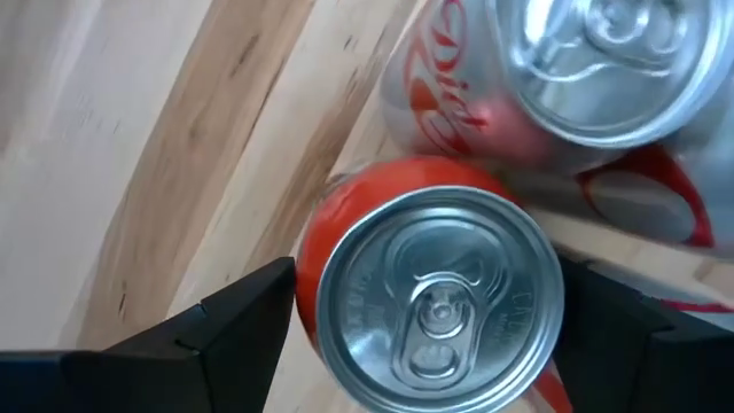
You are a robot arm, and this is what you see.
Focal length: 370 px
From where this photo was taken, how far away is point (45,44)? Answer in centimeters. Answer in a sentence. The camera is separated from point (45,44) by 17.1 centimeters.
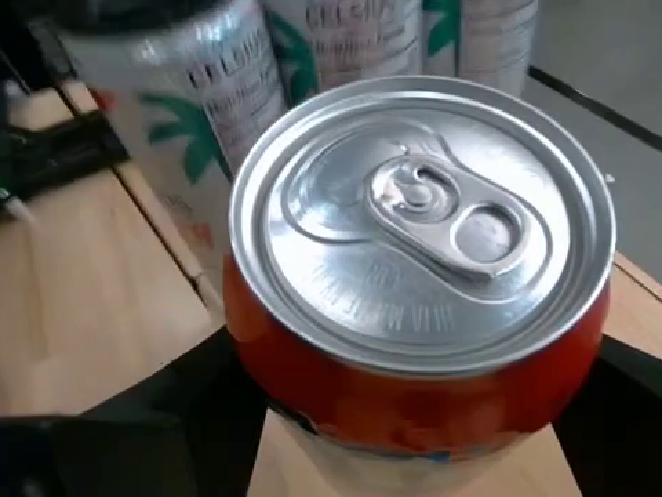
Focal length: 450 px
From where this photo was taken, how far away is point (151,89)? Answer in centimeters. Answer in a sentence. The camera is separated from point (151,89) by 12.2 centimeters.
